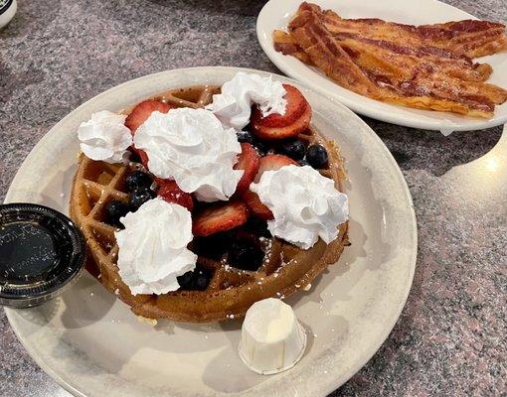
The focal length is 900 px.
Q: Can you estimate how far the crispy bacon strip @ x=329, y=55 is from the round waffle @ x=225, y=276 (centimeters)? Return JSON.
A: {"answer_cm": 24.5}
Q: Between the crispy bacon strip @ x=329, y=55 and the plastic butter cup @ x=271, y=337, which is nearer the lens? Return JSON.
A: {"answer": "plastic butter cup"}
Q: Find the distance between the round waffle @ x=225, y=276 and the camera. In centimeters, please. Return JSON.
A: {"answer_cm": 53.2}
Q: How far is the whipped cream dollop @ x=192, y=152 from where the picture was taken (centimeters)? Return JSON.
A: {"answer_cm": 53.4}
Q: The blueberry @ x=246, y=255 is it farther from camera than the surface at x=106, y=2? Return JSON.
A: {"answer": false}
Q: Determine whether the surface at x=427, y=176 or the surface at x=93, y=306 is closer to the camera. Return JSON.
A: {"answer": "surface at x=93, y=306"}
